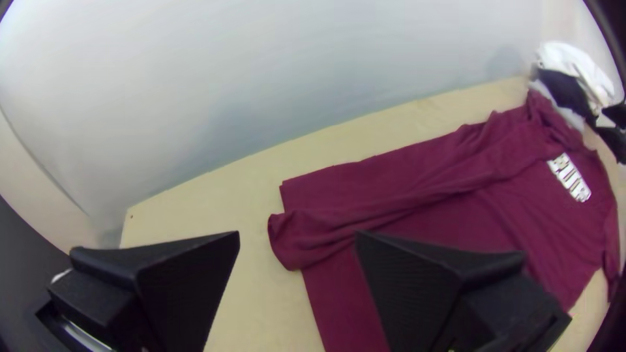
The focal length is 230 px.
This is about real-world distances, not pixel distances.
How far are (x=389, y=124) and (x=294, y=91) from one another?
199 millimetres

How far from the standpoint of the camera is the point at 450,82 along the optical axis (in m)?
0.47

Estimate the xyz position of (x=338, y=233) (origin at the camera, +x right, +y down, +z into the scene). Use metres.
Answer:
(0.042, 0.054, 0.221)

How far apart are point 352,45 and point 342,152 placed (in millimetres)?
236

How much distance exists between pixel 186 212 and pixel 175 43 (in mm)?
285

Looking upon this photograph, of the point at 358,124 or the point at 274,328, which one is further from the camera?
the point at 358,124

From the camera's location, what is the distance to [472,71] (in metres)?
0.45

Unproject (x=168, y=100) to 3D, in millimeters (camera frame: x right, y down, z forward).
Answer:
(-245, -153, 359)

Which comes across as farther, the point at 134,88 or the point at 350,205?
the point at 134,88

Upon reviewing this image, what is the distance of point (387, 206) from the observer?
225mm

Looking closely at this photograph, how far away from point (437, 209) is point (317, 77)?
0.33 m

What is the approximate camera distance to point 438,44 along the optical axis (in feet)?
1.26

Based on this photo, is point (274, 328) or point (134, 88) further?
point (134, 88)

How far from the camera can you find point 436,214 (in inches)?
8.28

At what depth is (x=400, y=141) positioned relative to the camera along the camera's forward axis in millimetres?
294

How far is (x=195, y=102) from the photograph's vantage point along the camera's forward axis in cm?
38.1

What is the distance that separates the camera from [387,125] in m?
0.32
